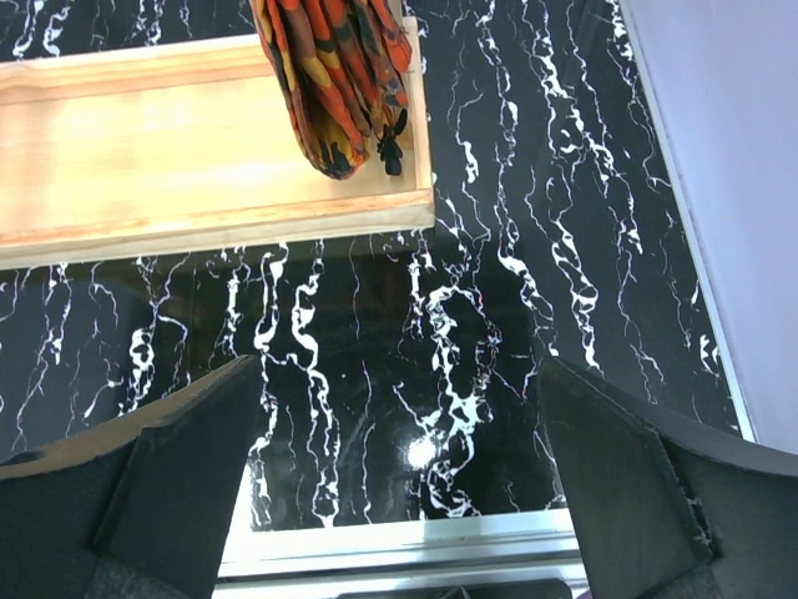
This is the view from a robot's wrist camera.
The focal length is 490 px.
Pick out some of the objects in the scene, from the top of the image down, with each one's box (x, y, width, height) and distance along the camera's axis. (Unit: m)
- orange patterned cloth: [249, 0, 162, 180], 0.316 m
- wooden tray: [0, 19, 434, 249], 0.560 m

